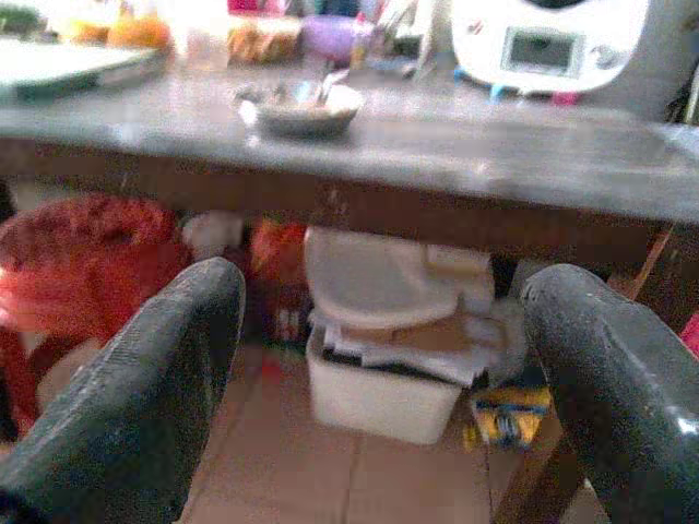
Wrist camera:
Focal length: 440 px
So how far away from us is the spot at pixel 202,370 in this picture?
About 7.5 cm from the camera.
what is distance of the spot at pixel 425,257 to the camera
102.0 cm or so.
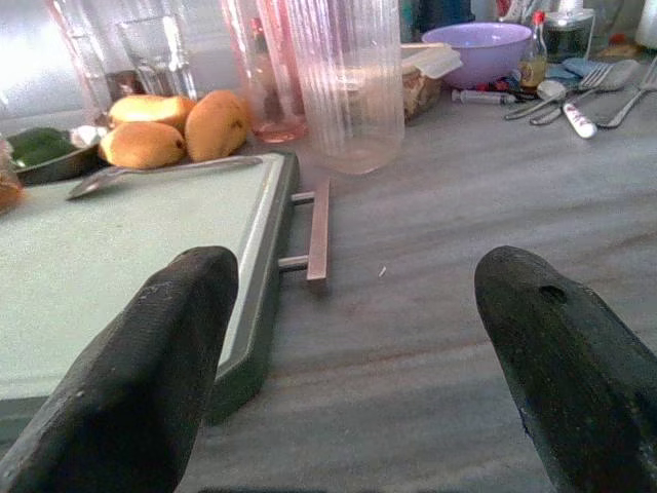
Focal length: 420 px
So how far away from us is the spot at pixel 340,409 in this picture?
About 17.6 cm from the camera.
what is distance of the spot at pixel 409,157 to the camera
38.8 cm or so.
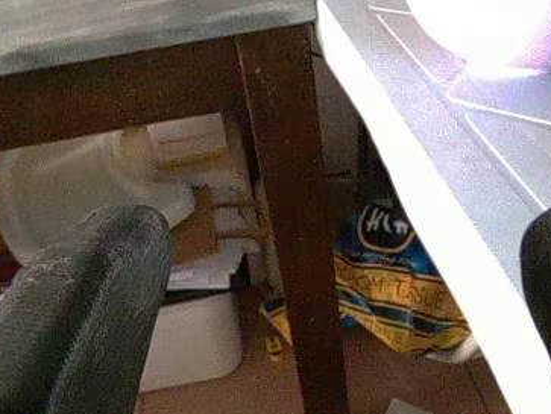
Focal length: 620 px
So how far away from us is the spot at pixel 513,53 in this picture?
About 30.2 cm from the camera.
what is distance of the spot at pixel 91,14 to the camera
52.0 cm or so.
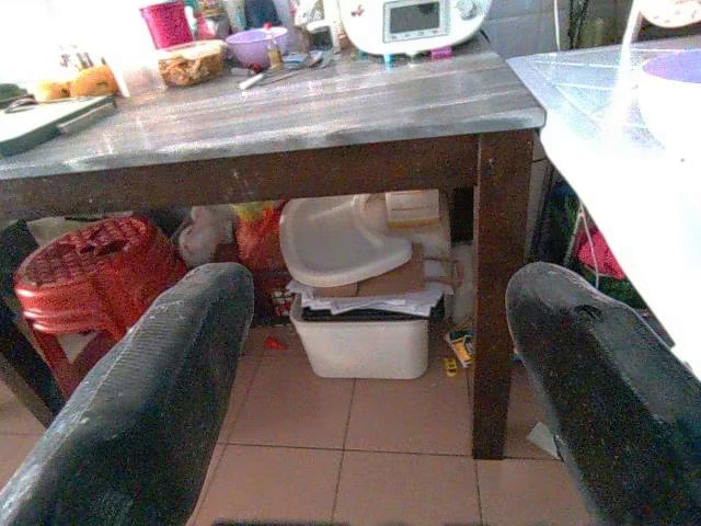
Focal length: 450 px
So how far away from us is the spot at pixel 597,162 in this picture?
About 35.0 cm from the camera.
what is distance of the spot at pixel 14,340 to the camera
95.3 cm or so.
